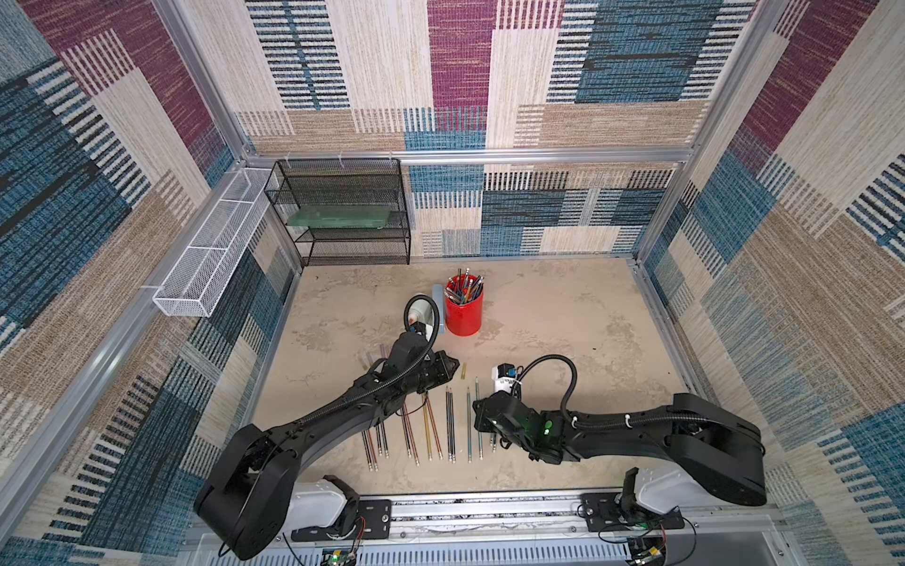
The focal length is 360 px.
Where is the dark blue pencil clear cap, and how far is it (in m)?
(446, 388), 0.942 m
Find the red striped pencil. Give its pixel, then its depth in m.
(373, 456), 0.831 m
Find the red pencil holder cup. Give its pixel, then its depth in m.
(464, 292), 0.964 m
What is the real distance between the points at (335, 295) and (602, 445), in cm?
88.2
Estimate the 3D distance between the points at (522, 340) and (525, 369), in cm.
27.1
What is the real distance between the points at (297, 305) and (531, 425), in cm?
81.7
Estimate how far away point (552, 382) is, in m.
0.951
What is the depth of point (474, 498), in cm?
78.7
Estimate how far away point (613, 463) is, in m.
0.824
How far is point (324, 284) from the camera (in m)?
1.181
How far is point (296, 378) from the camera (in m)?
0.956
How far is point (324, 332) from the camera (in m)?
1.055
